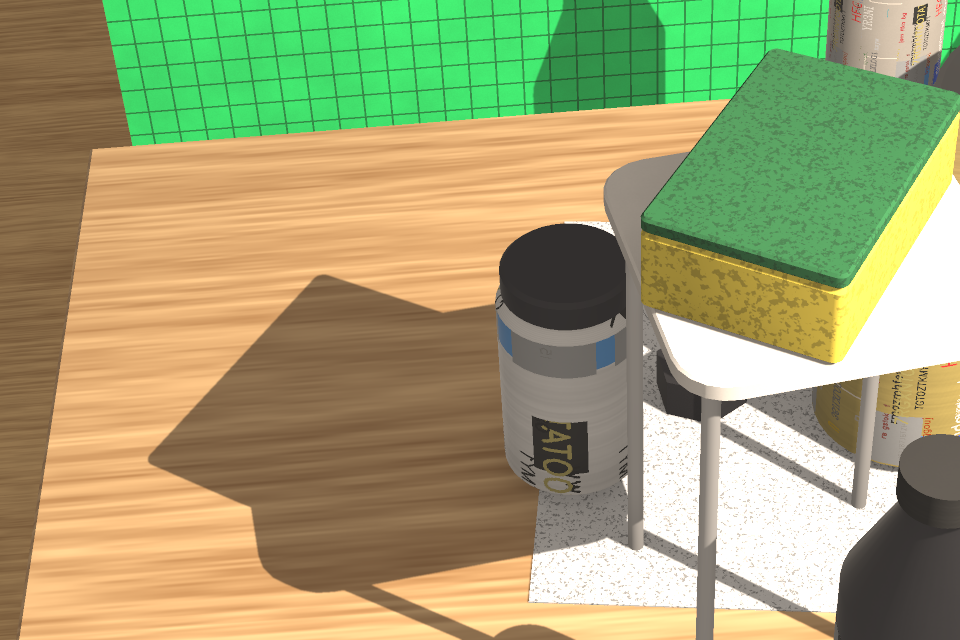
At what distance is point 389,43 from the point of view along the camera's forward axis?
130.5 cm

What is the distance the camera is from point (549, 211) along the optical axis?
3.482 feet

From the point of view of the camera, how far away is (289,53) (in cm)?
130.5

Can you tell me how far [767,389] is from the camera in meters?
0.66

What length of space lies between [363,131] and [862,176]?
49.3cm

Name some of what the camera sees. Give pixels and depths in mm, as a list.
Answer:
- sponge (799,203): 667 mm

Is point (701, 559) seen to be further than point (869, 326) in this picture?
Yes

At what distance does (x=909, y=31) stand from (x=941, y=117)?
330mm

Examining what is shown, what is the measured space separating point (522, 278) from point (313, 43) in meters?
0.51

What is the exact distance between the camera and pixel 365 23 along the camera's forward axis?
1.29 meters

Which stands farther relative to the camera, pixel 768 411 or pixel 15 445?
pixel 15 445

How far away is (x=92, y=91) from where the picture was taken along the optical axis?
9.172 feet

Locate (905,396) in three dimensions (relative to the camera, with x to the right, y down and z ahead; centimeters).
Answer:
(18.5, 3.3, 86.8)

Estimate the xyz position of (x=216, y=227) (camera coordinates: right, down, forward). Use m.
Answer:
(-0.141, -0.049, 1.067)

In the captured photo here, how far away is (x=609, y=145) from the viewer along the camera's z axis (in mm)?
1103

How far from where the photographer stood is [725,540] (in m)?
0.88

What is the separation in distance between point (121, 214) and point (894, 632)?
55.8cm
